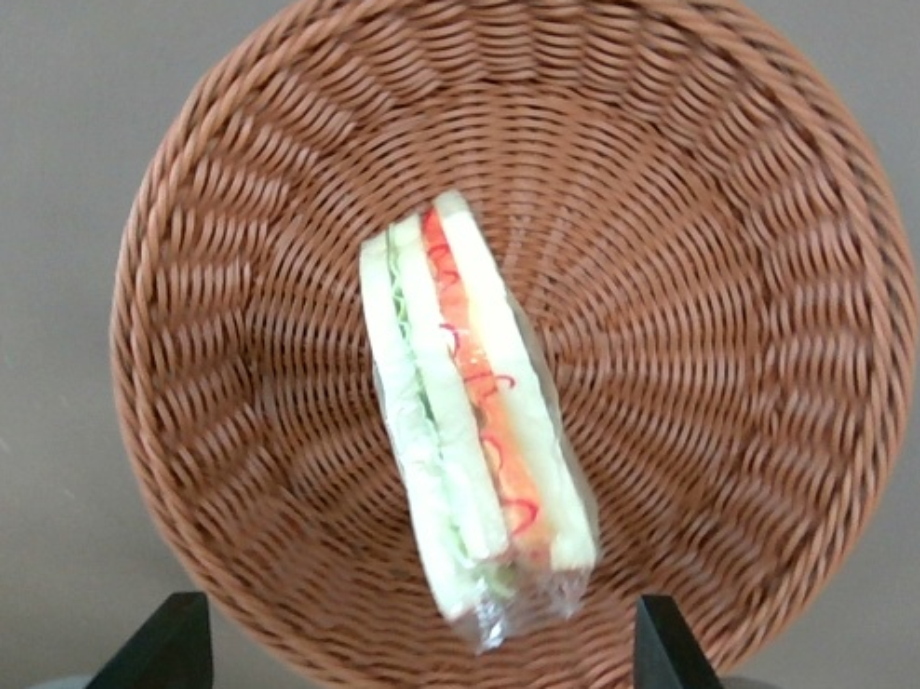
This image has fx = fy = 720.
How far ahead of the fingertips is the basket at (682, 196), measured along the gripper's pointing direction?
146 mm.

Work out how much the end effector should move sideways and vertically to point at the basket.
Shift 94 mm right and 102 mm up.

